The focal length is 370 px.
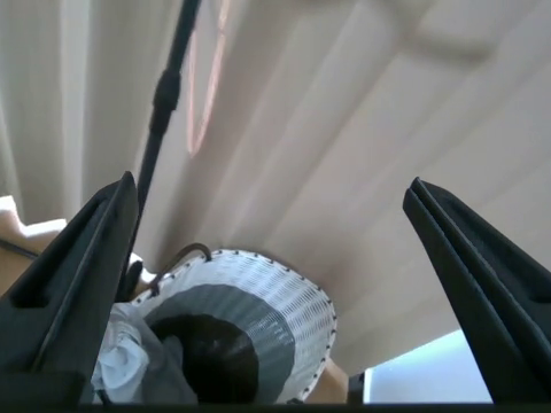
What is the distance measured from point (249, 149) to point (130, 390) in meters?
0.500

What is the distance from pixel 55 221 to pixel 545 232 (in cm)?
121.9

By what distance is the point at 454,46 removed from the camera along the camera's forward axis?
577 mm

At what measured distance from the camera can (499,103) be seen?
2.032ft

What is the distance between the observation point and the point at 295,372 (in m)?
0.841

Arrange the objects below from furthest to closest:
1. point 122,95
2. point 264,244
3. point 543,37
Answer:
point 264,244, point 122,95, point 543,37

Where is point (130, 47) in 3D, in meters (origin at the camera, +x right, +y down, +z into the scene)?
(-0.262, -0.287, 0.654)

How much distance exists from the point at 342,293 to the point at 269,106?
56.6cm

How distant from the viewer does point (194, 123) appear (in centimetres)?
74.5

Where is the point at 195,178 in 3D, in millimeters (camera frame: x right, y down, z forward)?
(-187, -66, 866)

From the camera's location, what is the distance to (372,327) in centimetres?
106.6

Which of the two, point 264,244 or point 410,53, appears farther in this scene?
point 264,244

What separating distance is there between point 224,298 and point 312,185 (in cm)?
37.8

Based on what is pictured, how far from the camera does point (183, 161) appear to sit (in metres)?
0.835

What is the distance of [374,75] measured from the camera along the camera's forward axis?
0.624 metres

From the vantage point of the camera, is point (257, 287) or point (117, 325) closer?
point (117, 325)

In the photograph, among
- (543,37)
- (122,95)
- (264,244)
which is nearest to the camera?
(543,37)

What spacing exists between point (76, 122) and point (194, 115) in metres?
0.287

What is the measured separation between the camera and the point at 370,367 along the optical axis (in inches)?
47.39

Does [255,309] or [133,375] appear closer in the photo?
[133,375]

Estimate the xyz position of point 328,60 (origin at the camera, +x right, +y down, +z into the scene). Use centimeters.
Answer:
(8.5, -23.6, 61.2)

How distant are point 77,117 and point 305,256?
2.058ft

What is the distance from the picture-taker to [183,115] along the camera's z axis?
2.427 feet
